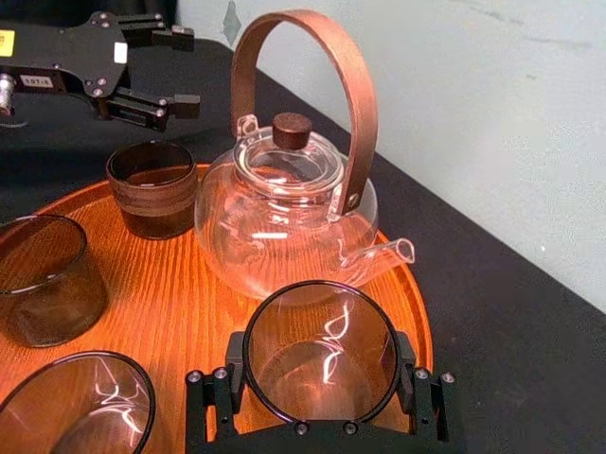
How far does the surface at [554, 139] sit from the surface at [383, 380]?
10.3 inches

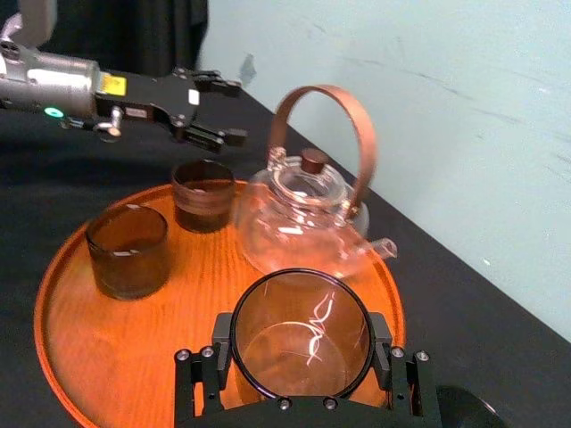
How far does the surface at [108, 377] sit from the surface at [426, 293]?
12.6 inches

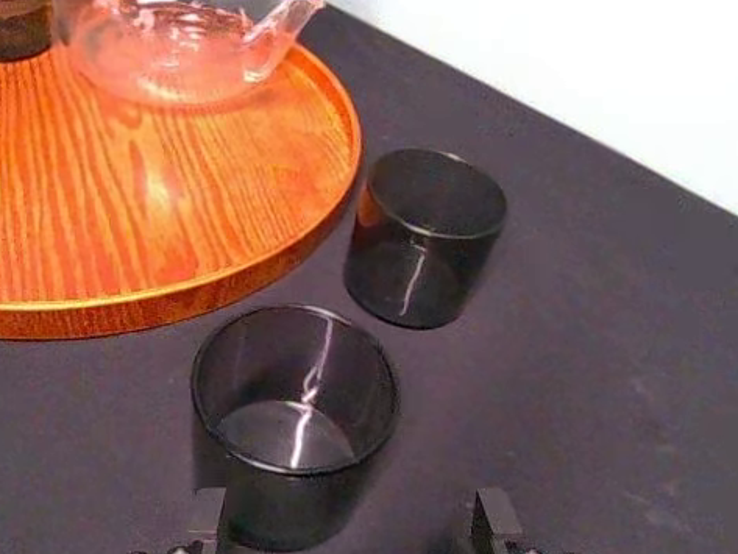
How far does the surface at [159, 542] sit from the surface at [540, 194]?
12.0 inches

